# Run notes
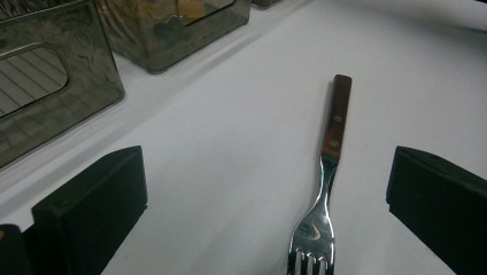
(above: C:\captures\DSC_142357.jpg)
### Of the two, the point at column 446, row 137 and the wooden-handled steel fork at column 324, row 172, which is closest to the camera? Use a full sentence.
Looking at the point at column 446, row 137 and the wooden-handled steel fork at column 324, row 172, what sits nearer the lens is the wooden-handled steel fork at column 324, row 172.

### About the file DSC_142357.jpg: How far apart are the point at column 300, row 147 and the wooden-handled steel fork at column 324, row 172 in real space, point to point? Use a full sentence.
Measured point to point, the point at column 300, row 147 and the wooden-handled steel fork at column 324, row 172 are 2.8 cm apart.

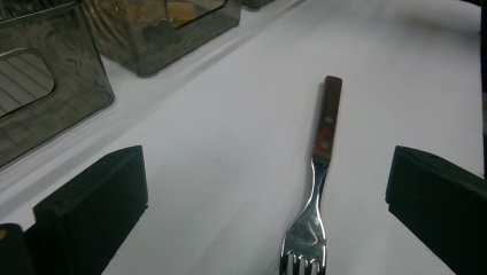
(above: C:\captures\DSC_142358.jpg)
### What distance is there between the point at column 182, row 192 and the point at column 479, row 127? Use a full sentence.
A string stretched from the point at column 182, row 192 to the point at column 479, row 127 would measure 26.0 cm.

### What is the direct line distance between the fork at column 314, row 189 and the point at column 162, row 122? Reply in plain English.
Straight-line distance, the fork at column 314, row 189 to the point at column 162, row 122: 12.0 cm.

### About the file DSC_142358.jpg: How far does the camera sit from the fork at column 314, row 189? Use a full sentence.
Along the camera's viewing axis, the fork at column 314, row 189 is 16.0 cm out.

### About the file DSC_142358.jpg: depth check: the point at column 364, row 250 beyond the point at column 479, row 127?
no

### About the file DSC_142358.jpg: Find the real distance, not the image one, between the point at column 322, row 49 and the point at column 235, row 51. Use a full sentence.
The Euclidean distance from the point at column 322, row 49 to the point at column 235, row 51 measures 9.9 cm.

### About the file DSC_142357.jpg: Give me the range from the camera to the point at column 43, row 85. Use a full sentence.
Seen from the camera, the point at column 43, row 85 lies at a depth of 18.8 cm.

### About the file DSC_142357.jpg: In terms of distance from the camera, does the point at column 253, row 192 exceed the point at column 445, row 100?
no

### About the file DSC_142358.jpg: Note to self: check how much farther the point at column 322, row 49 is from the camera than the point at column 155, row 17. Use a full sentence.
From the camera, the point at column 322, row 49 is more distant than the point at column 155, row 17 by 8.7 cm.

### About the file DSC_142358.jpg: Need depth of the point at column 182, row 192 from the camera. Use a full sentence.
The estimated depth of the point at column 182, row 192 from the camera is 15.4 cm.

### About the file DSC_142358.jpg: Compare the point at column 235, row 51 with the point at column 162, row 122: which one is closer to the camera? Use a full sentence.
Of the point at column 235, row 51 and the point at column 162, row 122, the one in front from the camera's view is the point at column 162, row 122.

